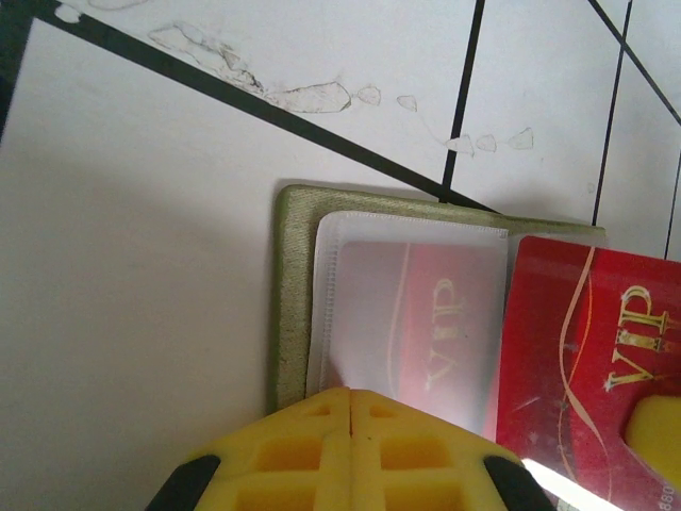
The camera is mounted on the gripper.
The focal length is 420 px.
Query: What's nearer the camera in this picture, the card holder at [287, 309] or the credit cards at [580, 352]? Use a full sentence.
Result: Checking the card holder at [287, 309] against the credit cards at [580, 352], the one with less depth is the card holder.
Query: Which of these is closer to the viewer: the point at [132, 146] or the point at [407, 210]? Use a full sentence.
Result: Between the point at [132, 146] and the point at [407, 210], the one more in the foreground is the point at [132, 146].
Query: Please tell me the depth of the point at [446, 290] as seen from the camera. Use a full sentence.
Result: In this image, the depth of the point at [446, 290] is roughly 11.4 cm.
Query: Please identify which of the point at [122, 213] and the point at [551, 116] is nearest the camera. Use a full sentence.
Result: The point at [122, 213] and the point at [551, 116] differ in depth, and the closer of them is the point at [122, 213].
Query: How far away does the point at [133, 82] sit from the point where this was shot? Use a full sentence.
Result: Looking through the camera, the point at [133, 82] is about 7.1 cm away.
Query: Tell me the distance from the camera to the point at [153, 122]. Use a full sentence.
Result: The estimated depth of the point at [153, 122] from the camera is 7.4 cm.
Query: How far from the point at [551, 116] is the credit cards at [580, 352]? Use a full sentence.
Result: The distance from the credit cards at [580, 352] to the point at [551, 116] is 8.9 cm.
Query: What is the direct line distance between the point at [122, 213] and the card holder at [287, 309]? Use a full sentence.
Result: The point at [122, 213] and the card holder at [287, 309] sit about 3.8 cm from each other.
